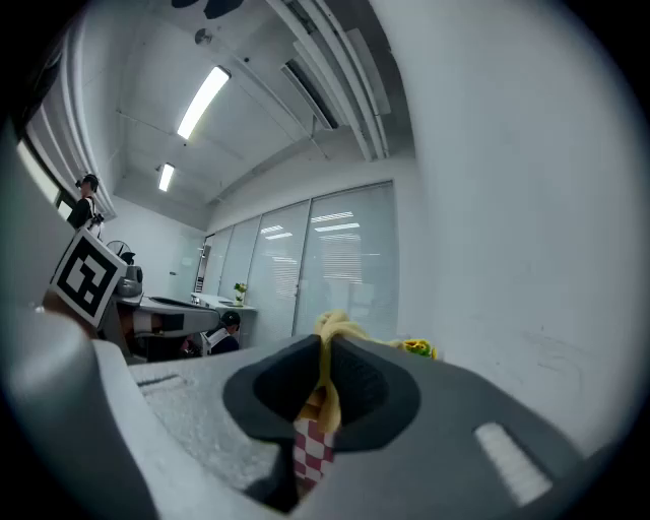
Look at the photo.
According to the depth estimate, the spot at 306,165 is 8 ft from the camera.
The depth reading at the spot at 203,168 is 9 ft.
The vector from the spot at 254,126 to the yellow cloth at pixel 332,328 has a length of 10 ft.
